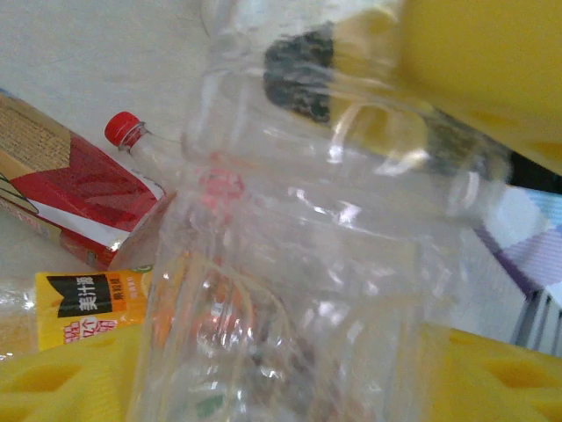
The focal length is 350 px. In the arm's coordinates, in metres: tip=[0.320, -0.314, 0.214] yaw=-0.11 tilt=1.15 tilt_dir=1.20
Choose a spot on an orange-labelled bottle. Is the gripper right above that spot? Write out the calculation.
Orange-labelled bottle: at (89, 308)
Spot straight below the gripper: (136, 413)
Error right in the picture ≈ -0.047 m
Error up in the picture ≈ 0.043 m
Picture right, in the arm's axes = (cos(yaw), sin(yaw)) = (cos(-0.11), sin(-0.11)) = (0.994, -0.110)
Picture up, in the arm's axes = (-sin(yaw), cos(yaw)) = (0.110, 0.994)
Move = error right × picture right + error up × picture up = -0.047 × (0.994, -0.110) + 0.043 × (0.110, 0.994) = (-0.042, 0.048) m
Target = tip + move = (0.320, -0.314) + (-0.042, 0.048) = (0.278, -0.266) m
Distance to move = √((-0.042)² + 0.048²) = 0.064 m
Lined up (within 0.02 m)? 0.064 ≥ 0.02, so no
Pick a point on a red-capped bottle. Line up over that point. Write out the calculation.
Red-capped bottle: at (124, 132)
Spot straight below the gripper: (136, 413)
Error right in the picture ≈ -0.063 m
Error up in the picture ≈ 0.193 m
Picture right, in the arm's axes = (cos(yaw), sin(yaw)) = (cos(-0.11), sin(-0.11)) = (0.994, -0.110)
Picture up, in the arm's axes = (-sin(yaw), cos(yaw)) = (0.110, 0.994)
Move = error right × picture right + error up × picture up = -0.063 × (0.994, -0.110) + 0.193 × (0.110, 0.994) = (-0.041, 0.199) m
Target = tip + move = (0.320, -0.314) + (-0.041, 0.199) = (0.279, -0.115) m
Distance to move = √((-0.041)² + 0.199²) = 0.203 m
Lined up before moving (within 0.02 m)? 0.203 ≥ 0.02, so no
